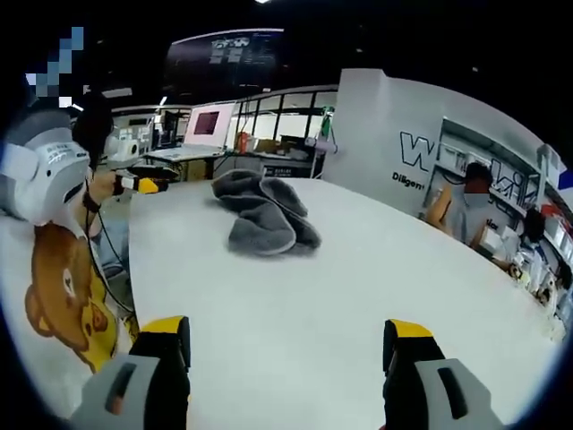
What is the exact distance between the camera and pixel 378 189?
236.8cm

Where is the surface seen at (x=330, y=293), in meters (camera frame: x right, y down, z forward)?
(0.070, 0.103, 0.288)

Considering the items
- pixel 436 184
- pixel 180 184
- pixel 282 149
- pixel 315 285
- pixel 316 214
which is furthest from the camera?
pixel 282 149

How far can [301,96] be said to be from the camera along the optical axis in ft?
11.107

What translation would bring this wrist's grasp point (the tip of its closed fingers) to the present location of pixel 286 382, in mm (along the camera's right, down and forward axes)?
(-12, 100, 18)

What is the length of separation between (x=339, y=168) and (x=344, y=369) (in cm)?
282.7

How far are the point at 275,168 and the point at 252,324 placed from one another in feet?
7.833

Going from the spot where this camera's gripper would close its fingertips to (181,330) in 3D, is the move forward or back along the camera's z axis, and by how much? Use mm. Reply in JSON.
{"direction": "back", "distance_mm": 49}

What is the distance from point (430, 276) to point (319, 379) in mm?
401

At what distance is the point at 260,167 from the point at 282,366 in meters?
2.322

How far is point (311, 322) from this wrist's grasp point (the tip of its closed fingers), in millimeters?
122

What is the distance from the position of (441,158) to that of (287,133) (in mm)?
3262

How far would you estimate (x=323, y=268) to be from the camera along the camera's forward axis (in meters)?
0.349

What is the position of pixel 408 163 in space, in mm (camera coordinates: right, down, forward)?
(1590, -874, 1999)

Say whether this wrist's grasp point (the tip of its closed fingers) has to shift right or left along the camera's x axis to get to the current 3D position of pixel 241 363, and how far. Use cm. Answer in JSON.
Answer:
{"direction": "left", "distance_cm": 6.0}

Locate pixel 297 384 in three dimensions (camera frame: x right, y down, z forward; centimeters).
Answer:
(1.0, 15.8, 14.4)

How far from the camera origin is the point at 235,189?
20.16 inches

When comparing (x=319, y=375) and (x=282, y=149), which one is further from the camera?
(x=282, y=149)

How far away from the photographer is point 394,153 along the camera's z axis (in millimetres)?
2100

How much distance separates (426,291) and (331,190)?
2.700ft

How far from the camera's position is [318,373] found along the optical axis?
0.160m

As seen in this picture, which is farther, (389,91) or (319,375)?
(389,91)

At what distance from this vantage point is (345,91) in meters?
2.285

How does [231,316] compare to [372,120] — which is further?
[372,120]

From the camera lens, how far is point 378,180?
2.341m

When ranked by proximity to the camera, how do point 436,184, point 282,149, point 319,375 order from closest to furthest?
point 319,375, point 436,184, point 282,149

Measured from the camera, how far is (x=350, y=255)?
1.351ft
